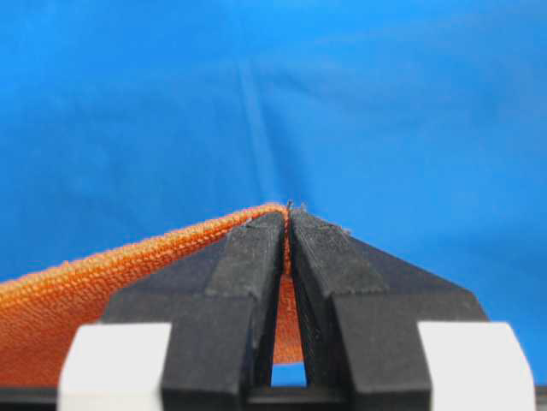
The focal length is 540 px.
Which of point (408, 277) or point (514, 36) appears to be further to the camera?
point (514, 36)

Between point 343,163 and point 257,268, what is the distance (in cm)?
27.0

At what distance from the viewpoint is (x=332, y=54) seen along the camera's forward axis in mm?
417

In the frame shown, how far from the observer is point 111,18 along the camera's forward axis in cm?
45.4

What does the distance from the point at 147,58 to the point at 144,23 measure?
39 millimetres

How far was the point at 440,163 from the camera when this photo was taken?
364 mm

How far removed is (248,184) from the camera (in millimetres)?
368

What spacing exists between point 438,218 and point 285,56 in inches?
6.74

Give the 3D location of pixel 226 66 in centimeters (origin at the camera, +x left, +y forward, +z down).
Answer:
(2.9, 41.9, -10.5)

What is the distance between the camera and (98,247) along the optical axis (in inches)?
13.96

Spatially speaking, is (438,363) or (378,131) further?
(378,131)

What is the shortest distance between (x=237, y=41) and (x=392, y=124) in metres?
0.142

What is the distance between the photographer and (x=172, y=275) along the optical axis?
101 millimetres

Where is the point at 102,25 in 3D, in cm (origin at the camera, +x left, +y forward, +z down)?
(13.4, 45.1, -14.7)

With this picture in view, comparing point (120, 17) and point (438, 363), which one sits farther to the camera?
point (120, 17)

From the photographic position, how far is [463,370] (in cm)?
7.4

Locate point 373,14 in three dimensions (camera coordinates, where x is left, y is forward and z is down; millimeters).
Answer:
(-88, 432, -149)

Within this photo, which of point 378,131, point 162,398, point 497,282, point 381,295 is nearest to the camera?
point 162,398

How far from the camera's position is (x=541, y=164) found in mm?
357

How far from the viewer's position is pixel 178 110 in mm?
402

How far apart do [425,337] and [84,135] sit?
1.170 ft

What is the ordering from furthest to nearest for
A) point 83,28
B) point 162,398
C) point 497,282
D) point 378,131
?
1. point 83,28
2. point 378,131
3. point 497,282
4. point 162,398

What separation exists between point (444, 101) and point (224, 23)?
0.184 meters
